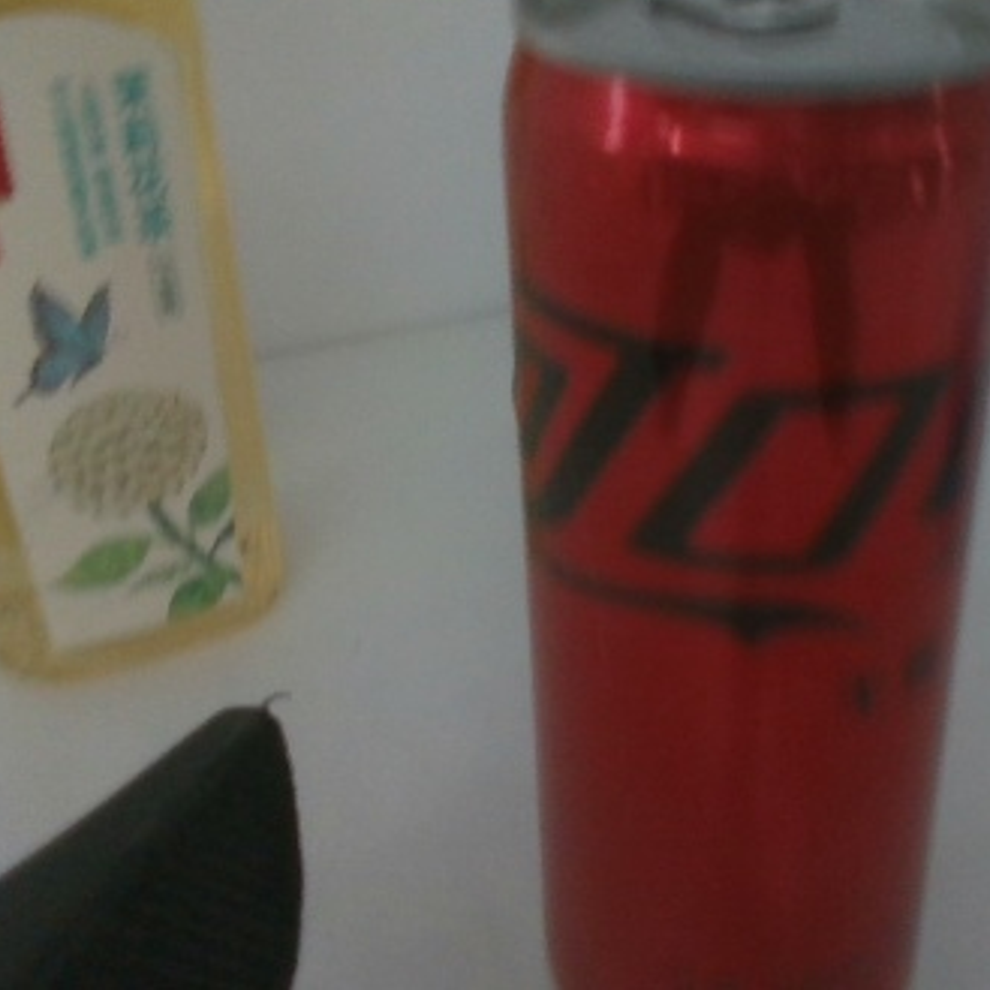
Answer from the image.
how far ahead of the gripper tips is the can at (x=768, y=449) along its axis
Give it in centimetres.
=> 4.0 centimetres
